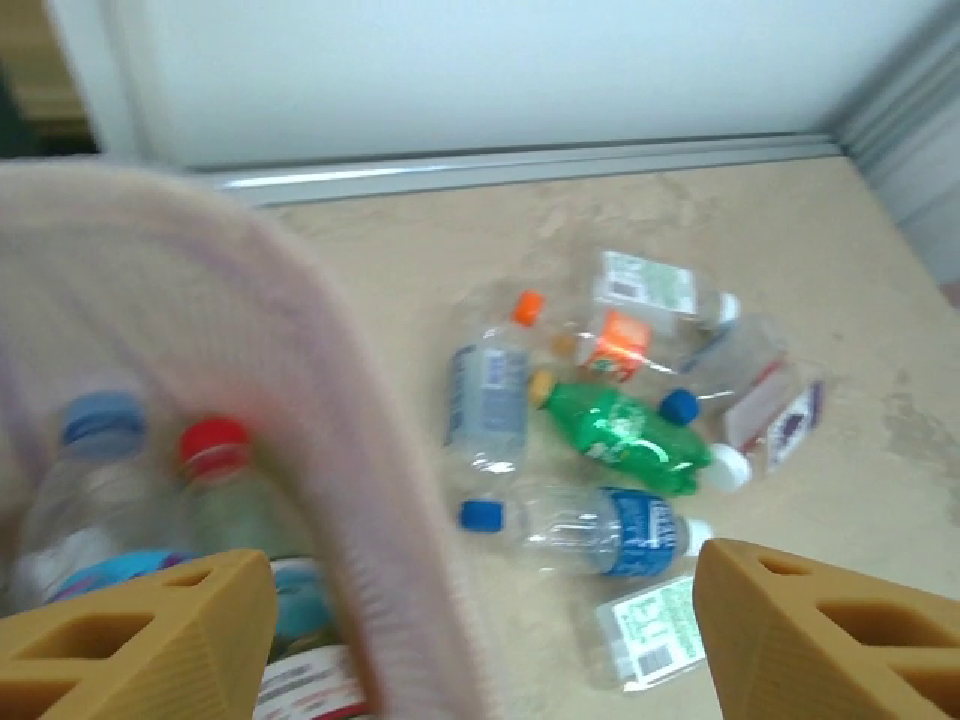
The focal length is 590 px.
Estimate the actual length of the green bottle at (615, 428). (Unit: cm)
19.4 centimetres
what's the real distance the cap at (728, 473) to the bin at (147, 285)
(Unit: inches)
17.8 inches
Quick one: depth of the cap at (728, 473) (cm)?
48.6 centimetres
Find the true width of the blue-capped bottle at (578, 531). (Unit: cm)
6.3 centimetres
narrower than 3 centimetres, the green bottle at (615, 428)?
no
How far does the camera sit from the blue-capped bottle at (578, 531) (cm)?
41.7 centimetres
